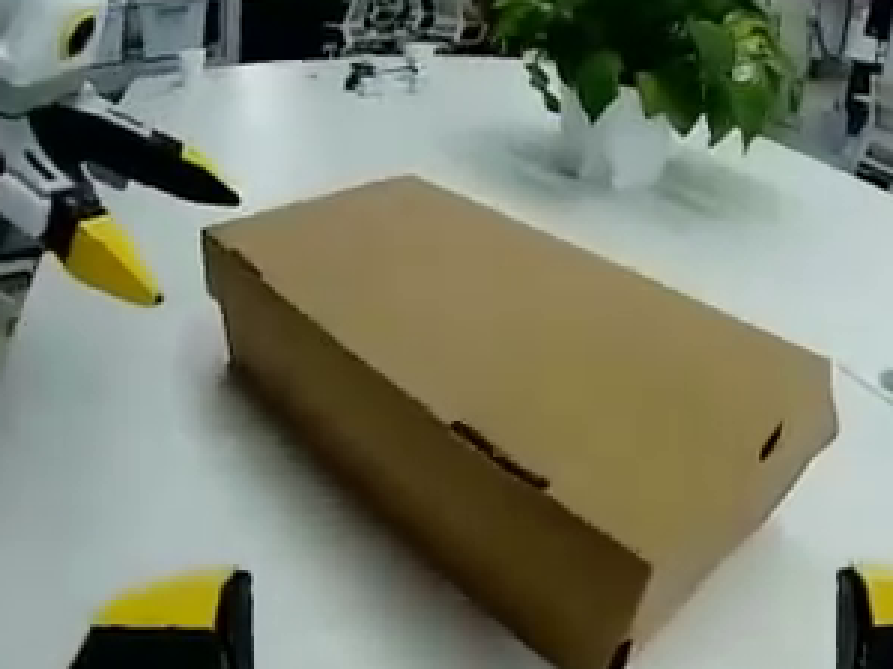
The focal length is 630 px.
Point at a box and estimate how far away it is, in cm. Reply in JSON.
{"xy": [571, 431], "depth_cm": 20.6}
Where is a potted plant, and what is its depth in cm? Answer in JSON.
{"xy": [655, 52], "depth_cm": 63.5}
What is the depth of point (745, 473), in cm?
19.6
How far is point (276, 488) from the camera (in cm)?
27.7
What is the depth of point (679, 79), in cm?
64.1
